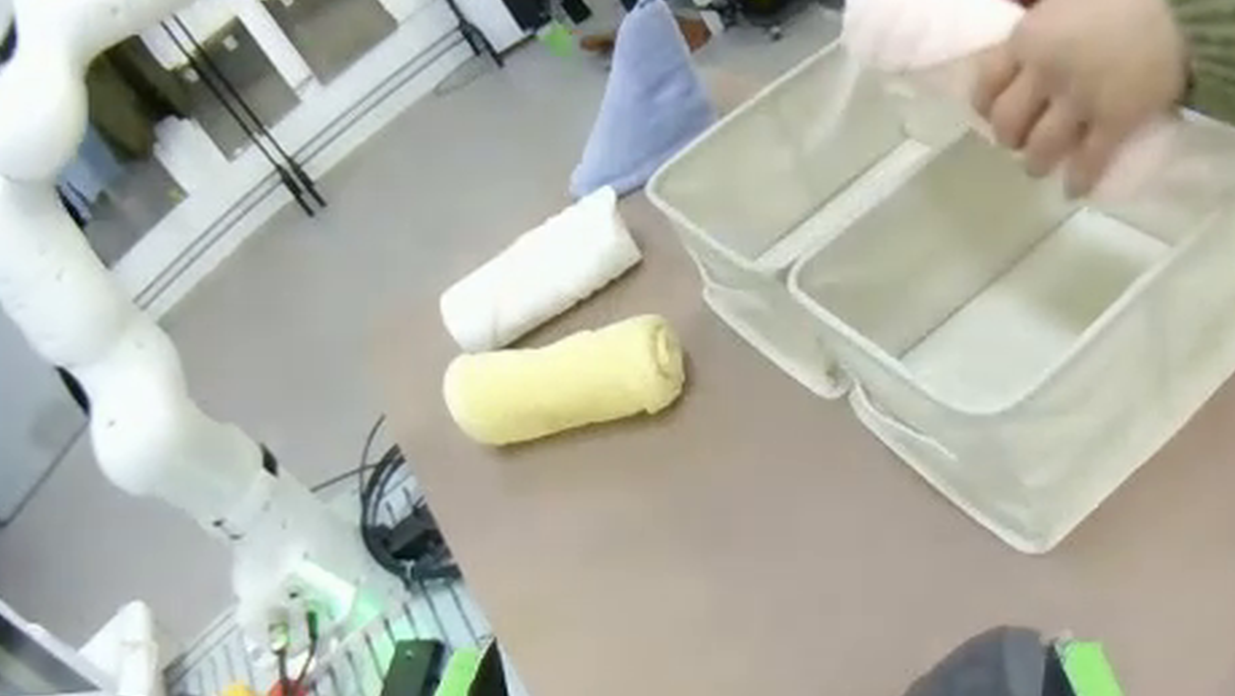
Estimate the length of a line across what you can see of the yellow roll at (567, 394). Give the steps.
Actual span ≈ 7.2 cm
Edge pixels: (556, 343), (574, 424)
Apparent span = sqrt((574 - 556)^2 + (424 - 343)^2) = 83 px
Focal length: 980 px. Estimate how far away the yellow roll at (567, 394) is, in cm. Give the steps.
Distance from the camera = focal length * actual span / apparent span = 980 * 7.2 / 83 = 85.0 cm
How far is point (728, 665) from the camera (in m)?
0.66
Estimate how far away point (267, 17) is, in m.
3.69
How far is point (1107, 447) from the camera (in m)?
0.59
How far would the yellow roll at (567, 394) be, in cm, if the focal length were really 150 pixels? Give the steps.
Distance from the camera = focal length * actual span / apparent span = 150 * 7.2 / 83 = 13.0 cm
